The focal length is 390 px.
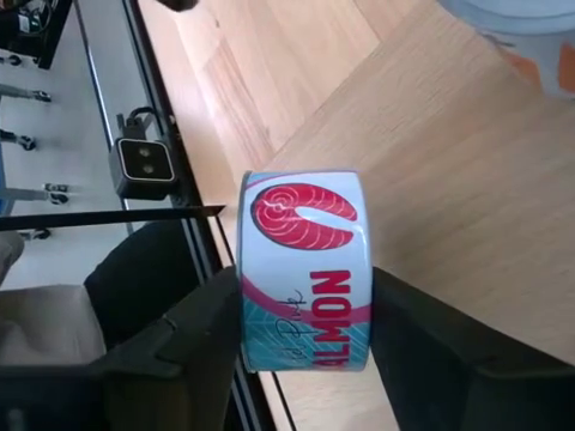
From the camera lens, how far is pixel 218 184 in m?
0.314

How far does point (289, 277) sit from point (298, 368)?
0.027 meters

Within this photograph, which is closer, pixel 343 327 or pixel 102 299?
pixel 343 327

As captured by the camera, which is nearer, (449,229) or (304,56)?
(449,229)

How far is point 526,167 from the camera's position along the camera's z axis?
0.125 metres

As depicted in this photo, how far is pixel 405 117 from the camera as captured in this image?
15.3 cm

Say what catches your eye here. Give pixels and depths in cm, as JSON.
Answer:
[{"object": "salmon can", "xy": [308, 274], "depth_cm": 9.4}]

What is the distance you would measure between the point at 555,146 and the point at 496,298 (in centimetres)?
5.0

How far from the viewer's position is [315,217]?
0.098 meters

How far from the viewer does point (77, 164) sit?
9.042 feet

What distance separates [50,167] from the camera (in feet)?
10.401

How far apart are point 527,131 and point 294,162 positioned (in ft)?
0.329

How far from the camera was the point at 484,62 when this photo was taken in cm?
13.4

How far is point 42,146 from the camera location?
337.0 centimetres

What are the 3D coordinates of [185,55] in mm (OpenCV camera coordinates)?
(-96, -149, 356)

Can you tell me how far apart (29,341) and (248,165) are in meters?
0.570

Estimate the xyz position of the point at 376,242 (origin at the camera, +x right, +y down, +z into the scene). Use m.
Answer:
(0.036, 0.011, 0.160)

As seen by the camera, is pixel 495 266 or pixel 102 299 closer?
pixel 495 266
